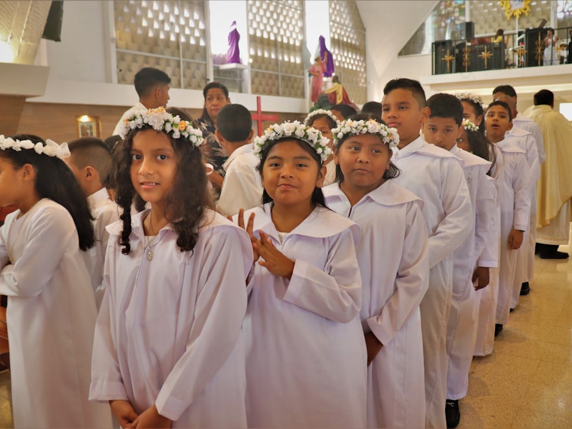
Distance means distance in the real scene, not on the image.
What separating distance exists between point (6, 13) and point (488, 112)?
5.35 meters

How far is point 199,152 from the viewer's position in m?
2.08

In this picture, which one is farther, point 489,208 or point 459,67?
point 459,67

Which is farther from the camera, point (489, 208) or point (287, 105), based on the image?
point (287, 105)

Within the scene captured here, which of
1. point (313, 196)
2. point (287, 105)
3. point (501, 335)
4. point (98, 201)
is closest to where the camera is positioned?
point (313, 196)

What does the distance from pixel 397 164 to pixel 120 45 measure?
890cm

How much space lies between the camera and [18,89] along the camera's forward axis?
7.17 m

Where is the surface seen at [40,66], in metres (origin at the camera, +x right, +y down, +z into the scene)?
(-3.12, -1.89, 7.28)

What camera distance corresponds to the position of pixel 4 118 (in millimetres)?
7596

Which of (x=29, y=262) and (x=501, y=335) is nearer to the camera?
(x=29, y=262)

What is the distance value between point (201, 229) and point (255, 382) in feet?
2.17

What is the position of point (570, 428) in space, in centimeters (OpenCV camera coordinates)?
(163, 122, 321)

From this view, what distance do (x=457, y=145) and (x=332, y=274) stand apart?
7.72ft

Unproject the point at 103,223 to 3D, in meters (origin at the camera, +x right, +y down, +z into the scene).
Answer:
(-0.97, 0.05, 3.02)

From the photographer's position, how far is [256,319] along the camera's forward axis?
85.5 inches

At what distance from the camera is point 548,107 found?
7.67 m

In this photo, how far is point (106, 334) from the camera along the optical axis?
2.06 meters

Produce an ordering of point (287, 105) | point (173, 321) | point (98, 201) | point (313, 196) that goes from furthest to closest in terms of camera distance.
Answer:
point (287, 105), point (98, 201), point (313, 196), point (173, 321)

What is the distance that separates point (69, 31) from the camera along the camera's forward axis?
9.74 m

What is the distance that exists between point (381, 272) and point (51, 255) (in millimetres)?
1497

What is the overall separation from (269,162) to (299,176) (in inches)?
5.8

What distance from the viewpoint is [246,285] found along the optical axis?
2189 mm

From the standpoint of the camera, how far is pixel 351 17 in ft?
62.9
